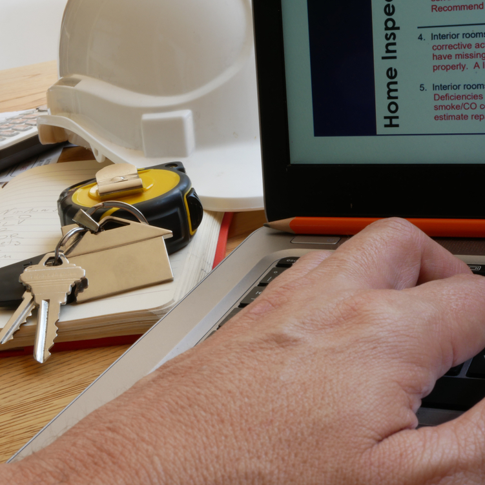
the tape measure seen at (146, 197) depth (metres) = 0.434
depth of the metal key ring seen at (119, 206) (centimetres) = 41.3
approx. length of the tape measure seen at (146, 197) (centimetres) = 8.0
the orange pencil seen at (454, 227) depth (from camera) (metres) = 0.385
